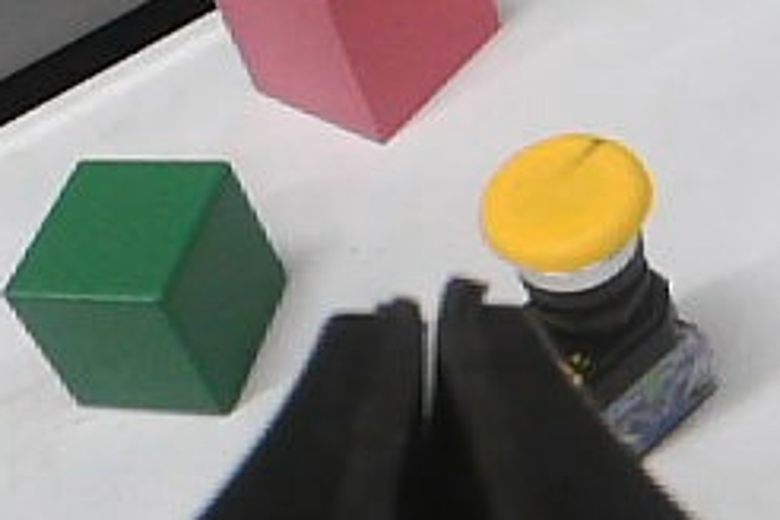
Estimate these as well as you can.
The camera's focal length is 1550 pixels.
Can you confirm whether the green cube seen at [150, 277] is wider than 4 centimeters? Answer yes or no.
Yes.
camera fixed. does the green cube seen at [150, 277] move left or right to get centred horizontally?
Right.
